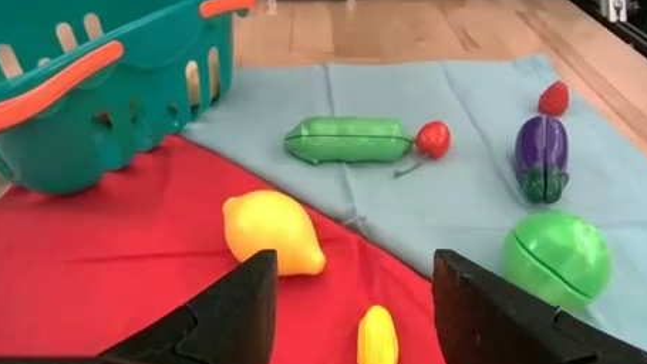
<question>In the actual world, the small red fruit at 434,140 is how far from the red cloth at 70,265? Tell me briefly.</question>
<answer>Approximately 9.5 in.</answer>
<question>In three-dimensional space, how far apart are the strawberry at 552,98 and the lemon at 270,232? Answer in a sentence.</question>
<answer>I get 10.7 in.</answer>
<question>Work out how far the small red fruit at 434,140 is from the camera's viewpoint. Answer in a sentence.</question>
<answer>I'd say 12.7 in.</answer>
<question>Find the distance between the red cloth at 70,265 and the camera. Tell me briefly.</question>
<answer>9.7 in or so.</answer>
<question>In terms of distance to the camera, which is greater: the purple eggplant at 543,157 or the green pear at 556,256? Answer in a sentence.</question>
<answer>My answer is the purple eggplant.</answer>
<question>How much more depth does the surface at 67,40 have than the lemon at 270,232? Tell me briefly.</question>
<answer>Around 6.0 in deeper.</answer>
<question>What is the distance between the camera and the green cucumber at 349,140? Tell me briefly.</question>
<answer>12.3 in.</answer>
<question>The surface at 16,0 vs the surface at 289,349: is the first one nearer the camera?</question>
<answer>No.</answer>
